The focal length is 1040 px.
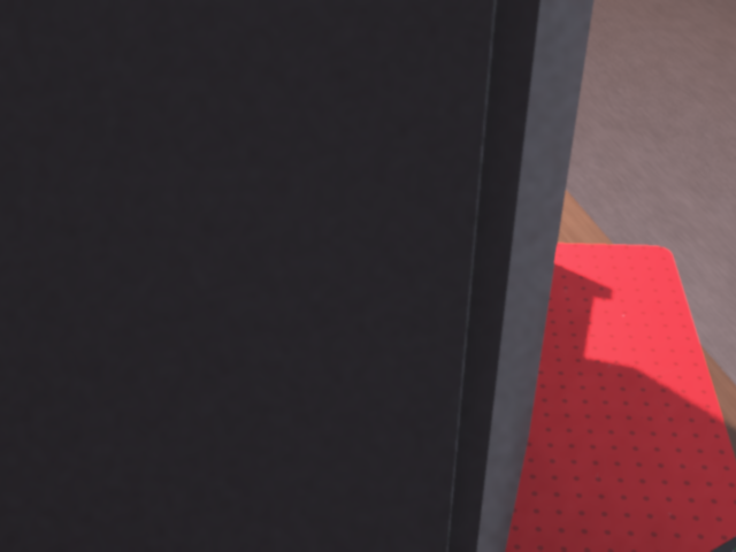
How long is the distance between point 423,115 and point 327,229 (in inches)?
1.67

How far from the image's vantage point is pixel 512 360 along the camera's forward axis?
335 mm

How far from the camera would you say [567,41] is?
0.333m

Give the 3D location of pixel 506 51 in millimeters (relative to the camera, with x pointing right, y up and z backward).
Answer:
(29, 47, -220)

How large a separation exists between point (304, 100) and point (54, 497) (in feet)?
0.650

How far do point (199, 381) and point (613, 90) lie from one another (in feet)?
8.871

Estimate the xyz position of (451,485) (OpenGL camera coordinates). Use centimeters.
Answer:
(2.4, -6.1, -30.3)

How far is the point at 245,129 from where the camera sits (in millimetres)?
246

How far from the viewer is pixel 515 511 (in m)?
0.626

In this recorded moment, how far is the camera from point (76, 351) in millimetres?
312

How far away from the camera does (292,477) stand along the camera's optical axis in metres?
0.320

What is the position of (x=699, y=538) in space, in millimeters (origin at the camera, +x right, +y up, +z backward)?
(193, -153, -612)

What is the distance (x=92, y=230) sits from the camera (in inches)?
10.99

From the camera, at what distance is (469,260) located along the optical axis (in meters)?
0.252

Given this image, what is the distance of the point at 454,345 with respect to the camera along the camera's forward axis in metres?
0.270
